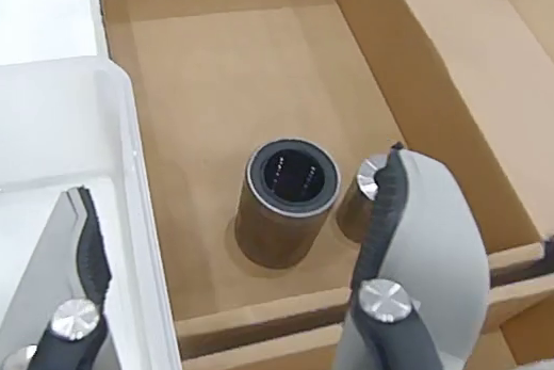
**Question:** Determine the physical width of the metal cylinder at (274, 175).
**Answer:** About 1.8 inches.

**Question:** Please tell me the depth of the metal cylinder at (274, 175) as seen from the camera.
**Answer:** 11.2 inches, roughly.

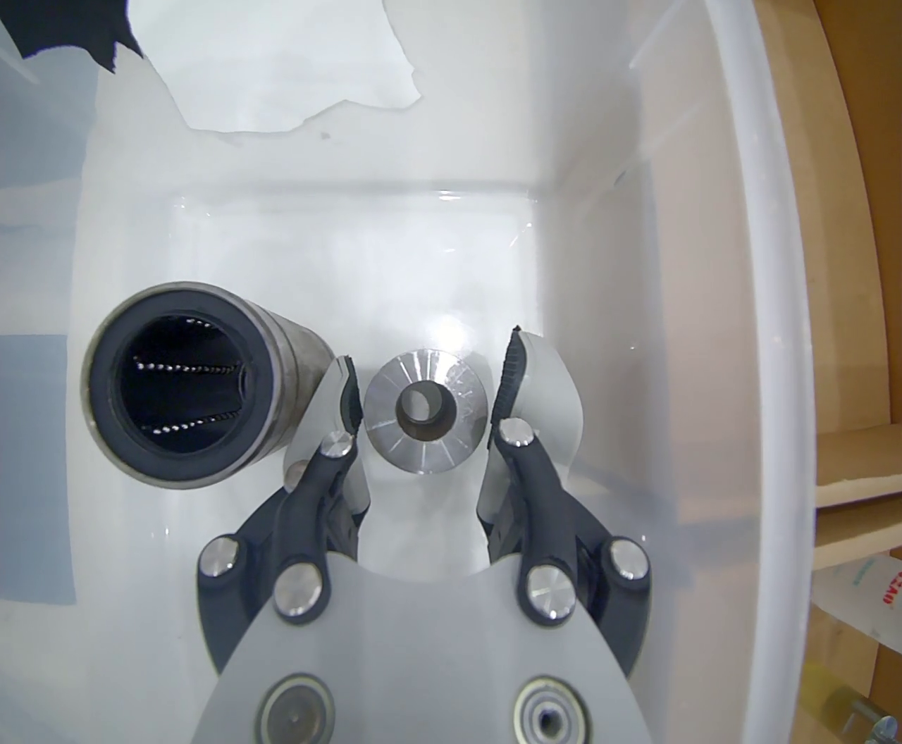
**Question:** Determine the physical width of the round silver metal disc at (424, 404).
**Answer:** About 1.5 inches.

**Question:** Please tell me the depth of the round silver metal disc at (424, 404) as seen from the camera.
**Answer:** 4.2 inches, roughly.

